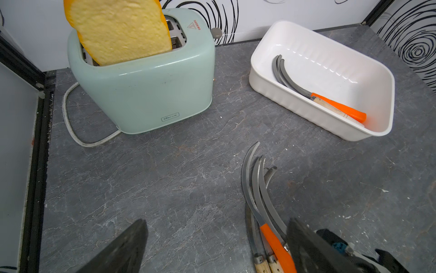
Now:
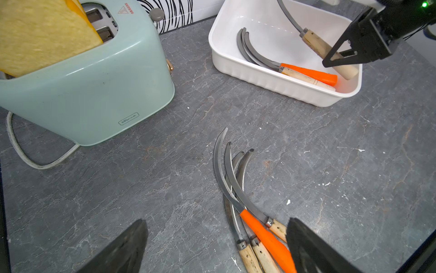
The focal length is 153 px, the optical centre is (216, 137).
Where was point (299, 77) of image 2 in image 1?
[330, 108]
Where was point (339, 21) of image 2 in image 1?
[371, 64]
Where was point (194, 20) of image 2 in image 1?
[235, 40]
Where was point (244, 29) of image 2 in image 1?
[280, 56]
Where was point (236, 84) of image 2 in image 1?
[267, 104]
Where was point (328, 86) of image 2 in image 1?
[357, 122]
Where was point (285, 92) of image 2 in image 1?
[314, 120]
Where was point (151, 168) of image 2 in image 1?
[180, 166]
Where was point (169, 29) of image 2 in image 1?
hidden
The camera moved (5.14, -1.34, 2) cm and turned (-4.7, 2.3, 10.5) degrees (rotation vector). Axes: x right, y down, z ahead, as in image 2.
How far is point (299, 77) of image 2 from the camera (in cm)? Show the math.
In image 1: (330, 108)
Lens distortion: small
With the camera's turn undone = (330, 108) rotated by (4.7, -2.3, -10.5) degrees = (315, 76)
Disparity in x = 315 - 299 = 16 px
Pixels from centre = 315 - 216 = 99 px
Depth = (focal length · move right - pixels from centre · move ahead) / disparity = (153 · 5.14 - 99 · 2) / 16 = (786.42 - 198) / 16 = 588.42 / 16 = 36.8 cm
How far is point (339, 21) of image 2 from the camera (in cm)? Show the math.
In image 1: (371, 64)
Lens distortion: small, but non-square pixels can throw off triangulation
Depth by eye ≈ 40.3 cm
